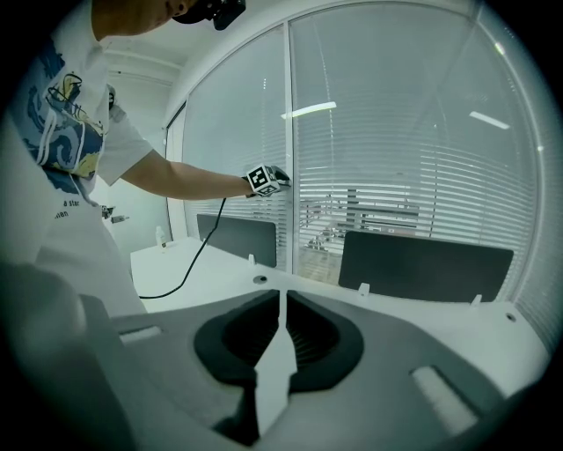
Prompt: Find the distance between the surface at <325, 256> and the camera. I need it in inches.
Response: 22.0 in

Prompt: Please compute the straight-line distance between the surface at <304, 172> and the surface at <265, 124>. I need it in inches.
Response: 14.0 in

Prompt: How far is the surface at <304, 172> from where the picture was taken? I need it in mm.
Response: 560 mm

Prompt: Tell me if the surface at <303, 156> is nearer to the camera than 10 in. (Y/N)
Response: N

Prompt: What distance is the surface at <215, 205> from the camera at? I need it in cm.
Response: 91.2 cm

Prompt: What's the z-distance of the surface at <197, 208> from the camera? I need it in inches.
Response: 42.2 in

